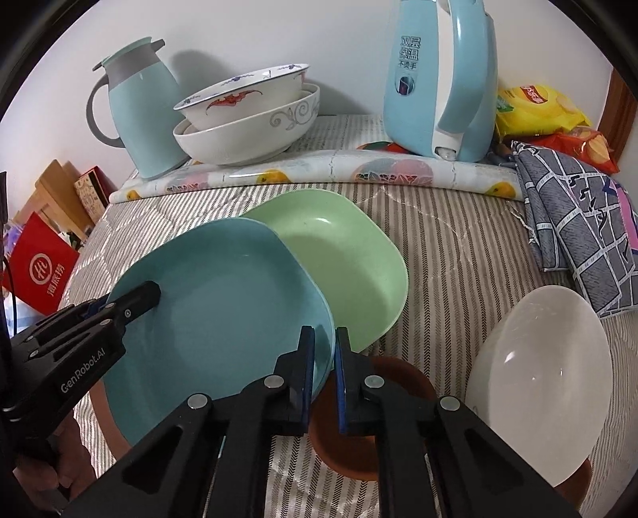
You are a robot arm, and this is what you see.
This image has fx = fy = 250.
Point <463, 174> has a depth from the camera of 0.201 metres.
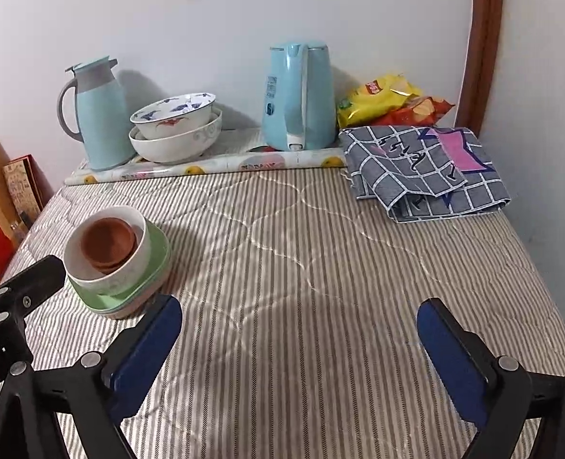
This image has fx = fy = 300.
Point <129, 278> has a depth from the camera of 0.293 metres.
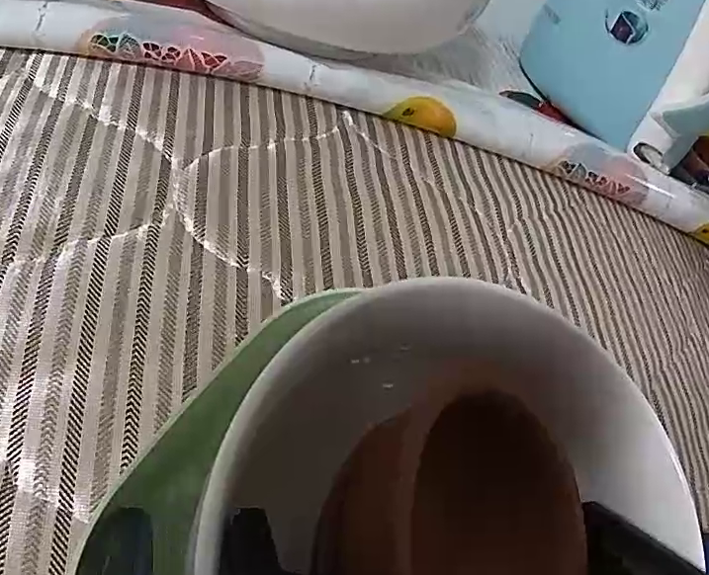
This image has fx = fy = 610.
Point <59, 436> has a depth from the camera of 0.145 metres.
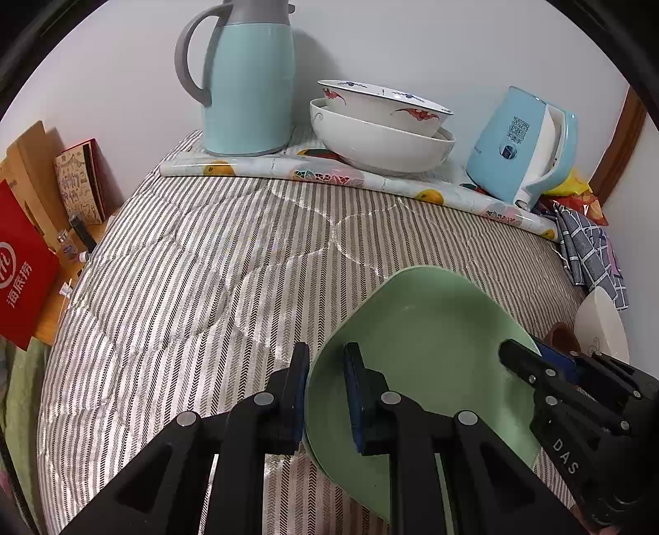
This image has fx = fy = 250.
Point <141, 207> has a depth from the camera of 0.219 metres.
